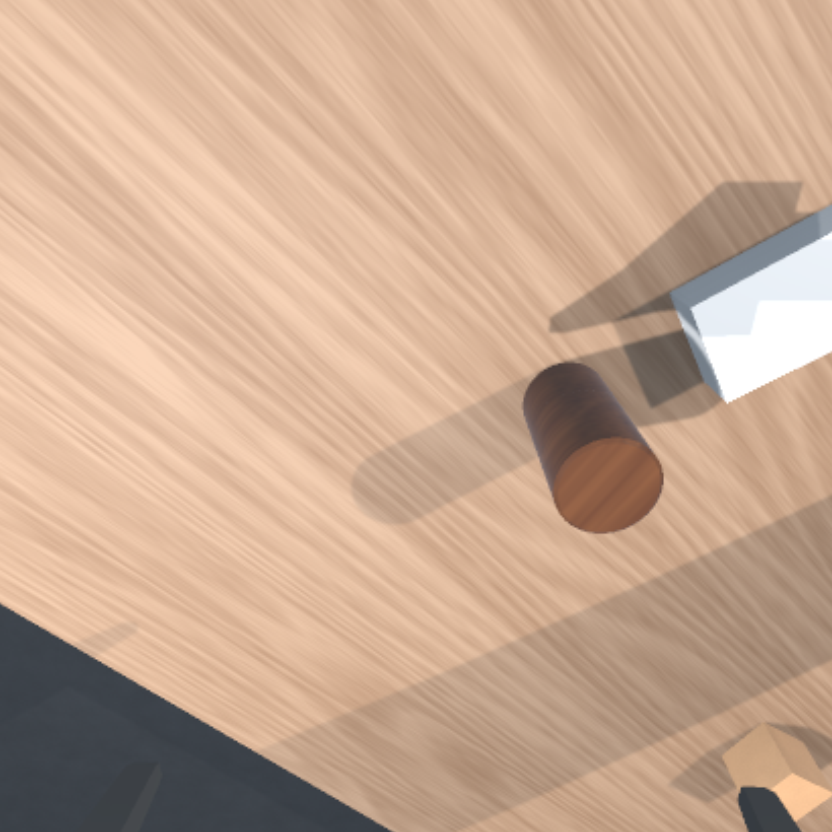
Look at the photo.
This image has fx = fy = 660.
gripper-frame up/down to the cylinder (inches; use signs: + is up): +0.6
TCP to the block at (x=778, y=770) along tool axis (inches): 6.2
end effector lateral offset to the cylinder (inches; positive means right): +1.6
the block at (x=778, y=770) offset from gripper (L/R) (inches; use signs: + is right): +6.6
